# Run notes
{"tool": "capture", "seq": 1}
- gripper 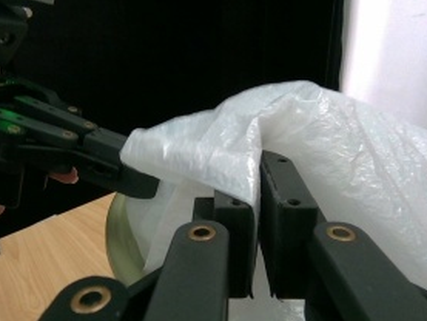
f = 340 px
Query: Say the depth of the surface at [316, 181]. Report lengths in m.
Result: 0.12 meters.
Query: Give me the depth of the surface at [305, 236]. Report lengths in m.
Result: 0.07 meters.
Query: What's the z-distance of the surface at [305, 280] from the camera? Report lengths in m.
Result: 0.07 meters.
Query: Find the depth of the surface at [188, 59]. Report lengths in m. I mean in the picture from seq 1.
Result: 1.43 meters.
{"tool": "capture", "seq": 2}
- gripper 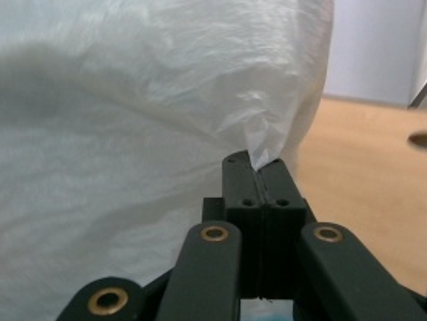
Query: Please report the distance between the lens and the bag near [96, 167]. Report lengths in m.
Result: 0.16 meters.
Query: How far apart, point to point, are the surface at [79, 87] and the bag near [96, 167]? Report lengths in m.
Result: 0.04 meters.
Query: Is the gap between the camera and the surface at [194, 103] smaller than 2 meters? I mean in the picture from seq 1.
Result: Yes.
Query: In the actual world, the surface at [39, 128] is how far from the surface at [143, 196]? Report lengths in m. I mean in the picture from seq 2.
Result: 0.06 meters.
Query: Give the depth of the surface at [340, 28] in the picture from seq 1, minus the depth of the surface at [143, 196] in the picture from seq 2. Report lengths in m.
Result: 1.32 meters.
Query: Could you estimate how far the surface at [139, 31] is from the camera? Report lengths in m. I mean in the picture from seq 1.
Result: 1.25 meters.
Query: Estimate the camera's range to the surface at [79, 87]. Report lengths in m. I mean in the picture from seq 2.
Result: 0.15 meters.
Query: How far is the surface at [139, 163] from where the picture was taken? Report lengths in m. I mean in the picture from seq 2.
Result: 0.15 meters.
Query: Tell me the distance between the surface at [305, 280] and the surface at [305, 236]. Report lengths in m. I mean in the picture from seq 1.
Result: 0.01 meters.
